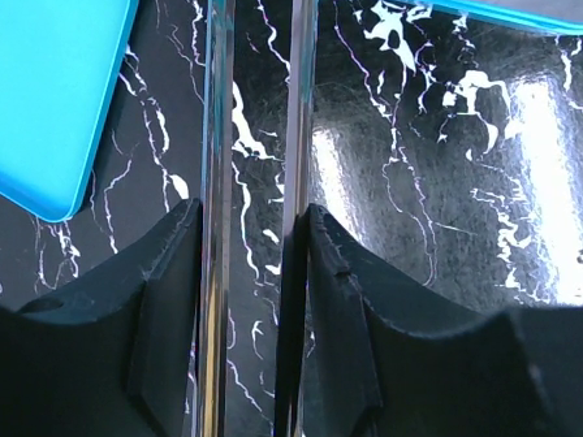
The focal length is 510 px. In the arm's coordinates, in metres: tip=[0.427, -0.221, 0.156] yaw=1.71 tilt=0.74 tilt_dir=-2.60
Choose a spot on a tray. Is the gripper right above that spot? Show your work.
Tray: pixel (16, 14)
Spot straight below the gripper: (344, 139)
Error right in the picture ≈ -0.225 m
Error up in the picture ≈ 0.069 m
Picture right, in the arm's axes = (cos(yaw), sin(yaw)) = (cos(1.71), sin(1.71)) = (-0.139, 0.990)
Picture up, in the arm's axes = (-sin(yaw), cos(yaw)) = (-0.990, -0.139)
Move = error right × picture right + error up × picture up = -0.225 × (-0.139, 0.990) + 0.069 × (-0.990, -0.139) = (-0.037, -0.232) m
Target = tip + move = (0.427, -0.221) + (-0.037, -0.232) = (0.390, -0.453) m
Length of the move = √((-0.037)² + (-0.232)²) = 0.235 m
Lined up (within 0.02 m)? 0.235 ≥ 0.02, so no
